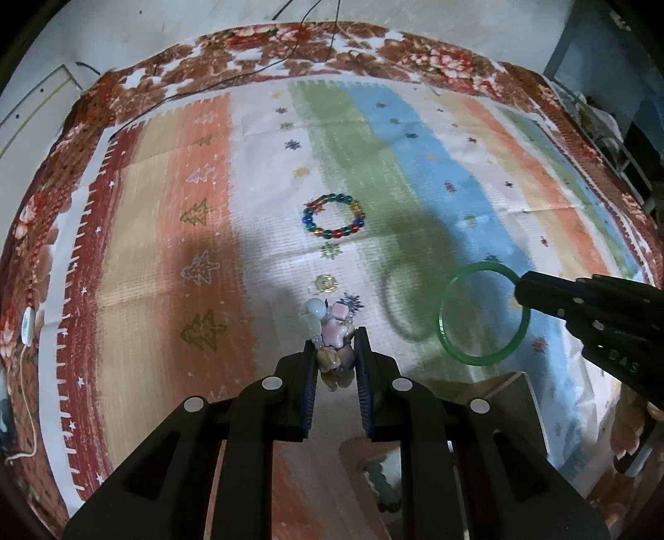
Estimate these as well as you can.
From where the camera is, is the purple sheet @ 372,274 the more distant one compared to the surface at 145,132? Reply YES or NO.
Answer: No purple sheet in view.
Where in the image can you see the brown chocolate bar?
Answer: Can't see any brown chocolate bar.
